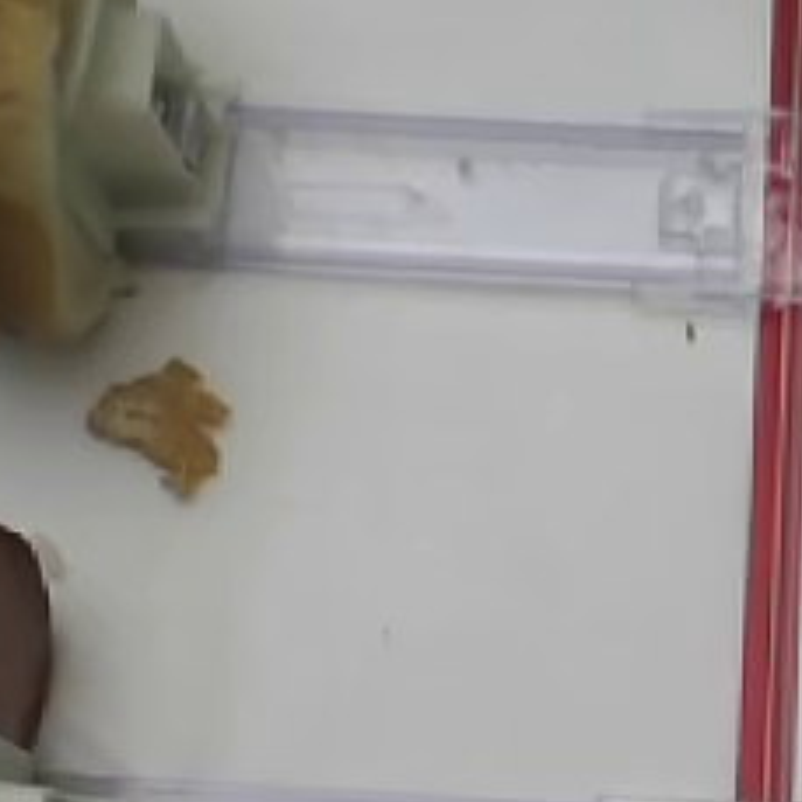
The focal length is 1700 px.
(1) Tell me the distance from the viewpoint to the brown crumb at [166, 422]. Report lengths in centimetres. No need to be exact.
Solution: It's roughly 32 centimetres from the lens.
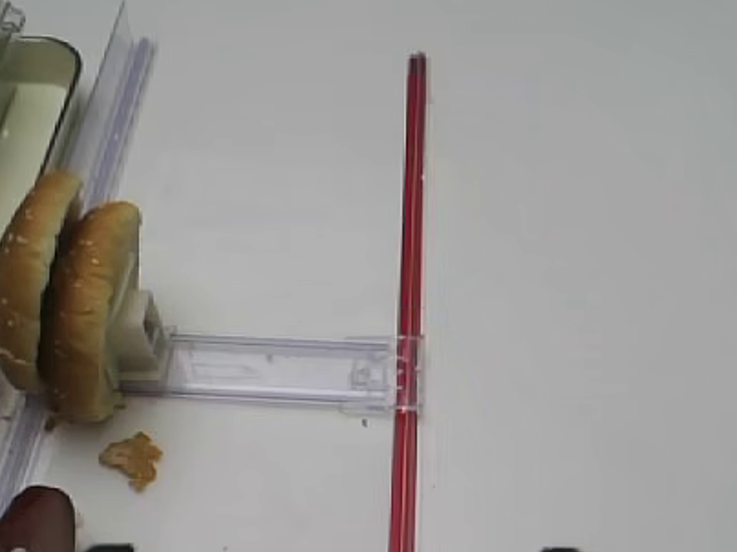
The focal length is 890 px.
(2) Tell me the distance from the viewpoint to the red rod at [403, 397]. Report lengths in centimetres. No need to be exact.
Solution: It's roughly 40 centimetres from the lens.
